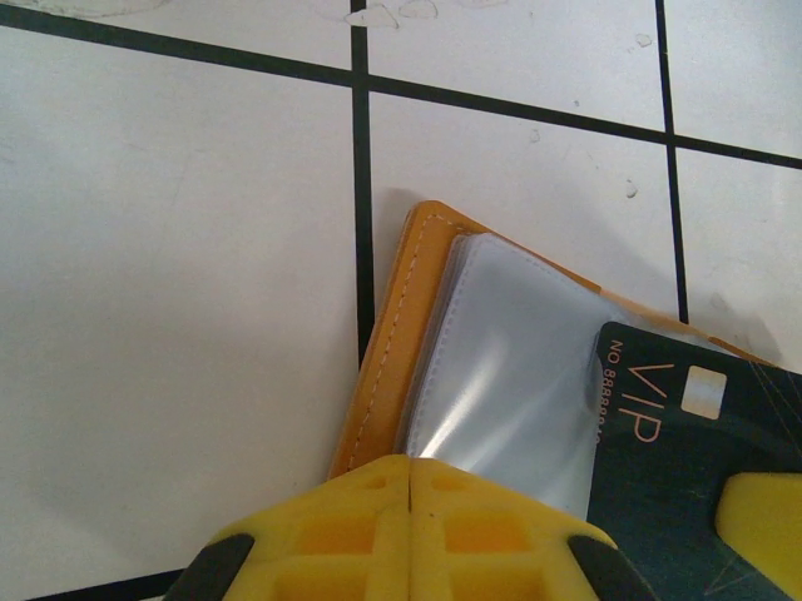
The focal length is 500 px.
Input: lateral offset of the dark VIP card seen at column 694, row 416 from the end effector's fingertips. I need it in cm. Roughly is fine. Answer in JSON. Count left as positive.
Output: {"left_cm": -7}
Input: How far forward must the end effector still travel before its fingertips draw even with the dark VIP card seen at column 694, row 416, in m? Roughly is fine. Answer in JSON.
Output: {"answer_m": 0.02}
